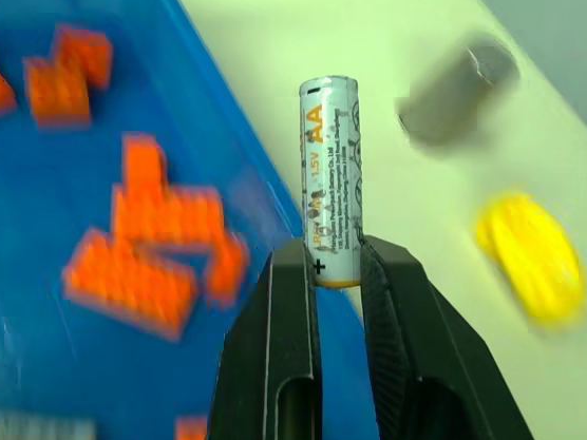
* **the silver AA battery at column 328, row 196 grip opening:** 1.4 centimeters
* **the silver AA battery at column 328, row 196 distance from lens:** 9.5 centimeters
